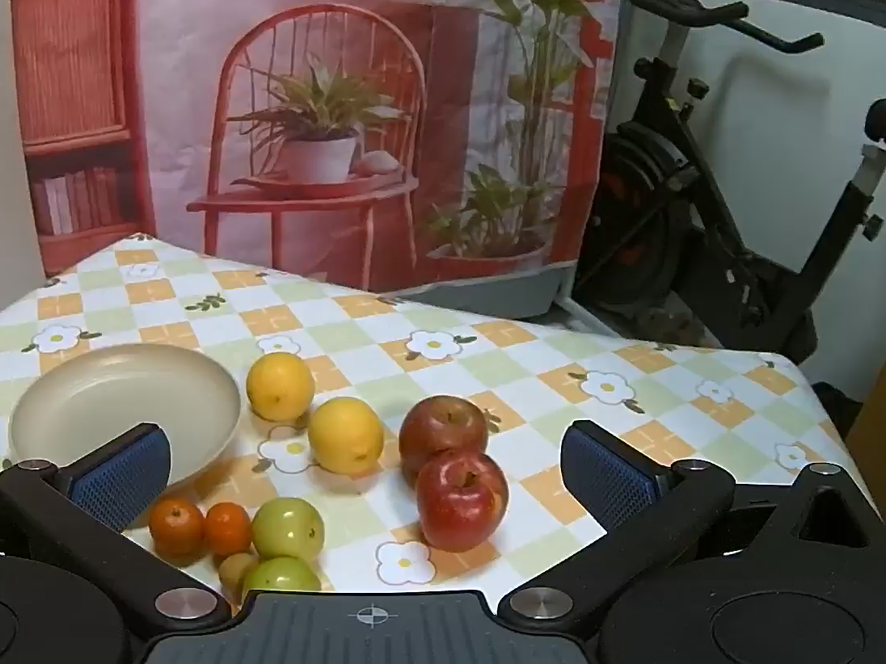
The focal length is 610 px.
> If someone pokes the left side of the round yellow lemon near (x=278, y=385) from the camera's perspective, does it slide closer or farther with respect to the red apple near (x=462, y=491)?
Closer
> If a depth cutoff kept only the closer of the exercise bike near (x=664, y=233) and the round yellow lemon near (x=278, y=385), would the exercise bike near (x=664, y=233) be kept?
No
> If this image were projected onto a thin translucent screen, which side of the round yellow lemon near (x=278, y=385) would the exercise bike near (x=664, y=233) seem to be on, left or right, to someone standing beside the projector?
Right
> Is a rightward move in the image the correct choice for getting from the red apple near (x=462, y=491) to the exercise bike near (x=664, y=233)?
Yes
